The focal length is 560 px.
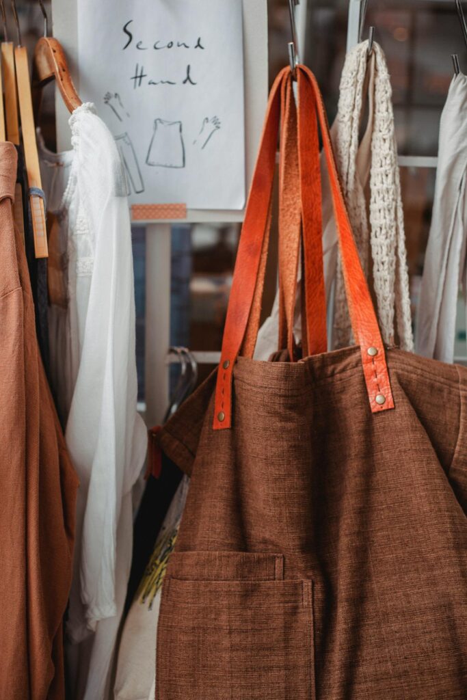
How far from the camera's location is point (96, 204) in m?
0.76

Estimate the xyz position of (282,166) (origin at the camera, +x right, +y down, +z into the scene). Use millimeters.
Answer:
(74, -276, 840)

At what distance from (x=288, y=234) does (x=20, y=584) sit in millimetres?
587

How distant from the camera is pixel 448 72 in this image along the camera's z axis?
979 mm

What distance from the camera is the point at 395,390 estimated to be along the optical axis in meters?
0.73

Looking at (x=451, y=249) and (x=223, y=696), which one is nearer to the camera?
(x=223, y=696)

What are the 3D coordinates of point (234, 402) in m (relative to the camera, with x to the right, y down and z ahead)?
(0.00, 0.07, 0.77)

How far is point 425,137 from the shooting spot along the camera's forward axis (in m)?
1.00

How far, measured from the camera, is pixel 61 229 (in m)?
0.83

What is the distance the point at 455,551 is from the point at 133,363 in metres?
0.48

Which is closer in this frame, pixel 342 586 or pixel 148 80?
pixel 342 586

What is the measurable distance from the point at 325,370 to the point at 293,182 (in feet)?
0.99

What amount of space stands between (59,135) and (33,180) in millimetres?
175

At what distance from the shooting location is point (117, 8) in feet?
2.89

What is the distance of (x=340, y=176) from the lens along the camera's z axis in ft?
2.73

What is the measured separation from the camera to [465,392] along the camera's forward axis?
753 mm

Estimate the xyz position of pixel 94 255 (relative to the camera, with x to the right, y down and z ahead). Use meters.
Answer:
(-0.19, -0.13, 0.76)

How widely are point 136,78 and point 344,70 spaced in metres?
0.33

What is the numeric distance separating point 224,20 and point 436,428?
2.31 ft

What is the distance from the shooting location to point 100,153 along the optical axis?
2.45 ft
